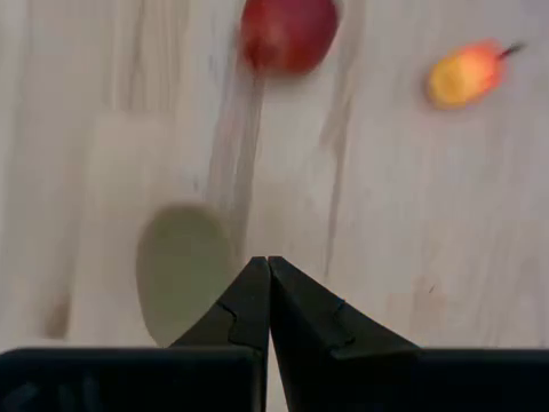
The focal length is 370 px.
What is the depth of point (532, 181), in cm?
19.4
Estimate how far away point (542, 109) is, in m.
0.193
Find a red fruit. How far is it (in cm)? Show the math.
Pixel: (287, 26)
Edge pixels: (240, 37), (333, 37)
Size in pixels = 333 − 240 = 93 px
Actual size ≈ 4.4 cm
Distance from the camera = focal length × actual size / size in pixels = 370 × 4.4 / 93 = 17.5 cm
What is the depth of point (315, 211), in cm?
20.2
